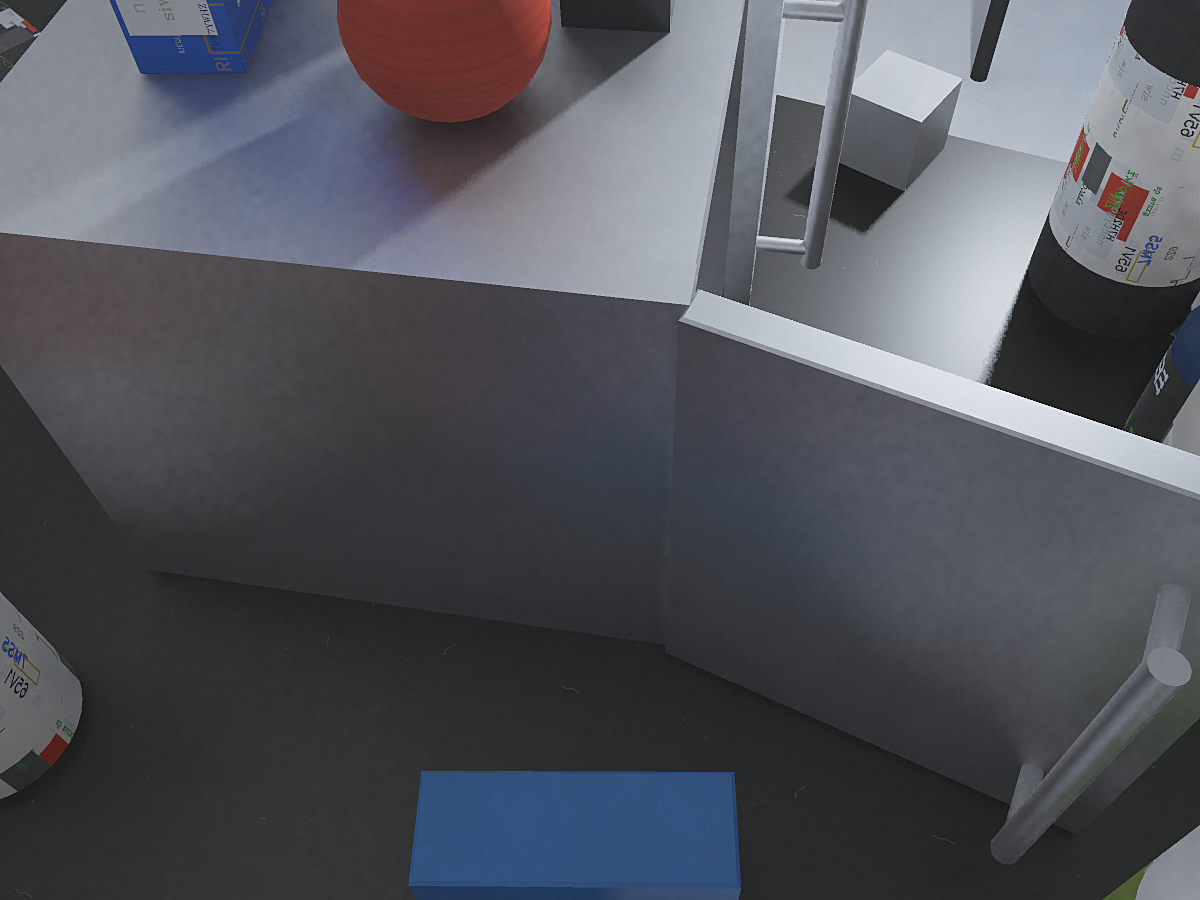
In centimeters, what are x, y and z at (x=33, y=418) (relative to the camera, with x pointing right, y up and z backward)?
(-30.3, 1.7, -58.7)

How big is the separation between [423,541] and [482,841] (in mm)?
127

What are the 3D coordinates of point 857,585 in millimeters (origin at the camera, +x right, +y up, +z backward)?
(89, -47, -378)

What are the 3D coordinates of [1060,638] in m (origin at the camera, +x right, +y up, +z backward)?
(0.145, -0.059, -0.346)

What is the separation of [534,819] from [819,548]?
0.140 metres

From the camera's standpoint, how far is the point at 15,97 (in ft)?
1.276

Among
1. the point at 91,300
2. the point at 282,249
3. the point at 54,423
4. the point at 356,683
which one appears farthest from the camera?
the point at 356,683

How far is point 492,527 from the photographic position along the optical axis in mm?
440

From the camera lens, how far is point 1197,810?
1.464 ft

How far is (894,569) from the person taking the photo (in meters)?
0.360

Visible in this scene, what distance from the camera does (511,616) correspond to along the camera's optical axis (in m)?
0.501

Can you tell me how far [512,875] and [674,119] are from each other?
0.869ft

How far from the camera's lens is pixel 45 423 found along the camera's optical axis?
43.6 centimetres

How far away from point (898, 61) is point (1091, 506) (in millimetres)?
450

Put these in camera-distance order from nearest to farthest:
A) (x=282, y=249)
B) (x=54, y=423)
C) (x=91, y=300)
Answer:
(x=282, y=249)
(x=91, y=300)
(x=54, y=423)

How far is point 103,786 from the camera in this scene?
1.529 feet

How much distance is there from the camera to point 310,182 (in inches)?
14.04

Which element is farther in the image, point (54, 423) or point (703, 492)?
point (54, 423)

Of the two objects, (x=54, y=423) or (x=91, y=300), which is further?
(x=54, y=423)

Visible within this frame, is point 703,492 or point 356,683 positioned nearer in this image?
point 703,492

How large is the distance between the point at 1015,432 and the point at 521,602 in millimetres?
256

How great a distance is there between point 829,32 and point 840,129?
1587 millimetres

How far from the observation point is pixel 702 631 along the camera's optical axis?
459mm
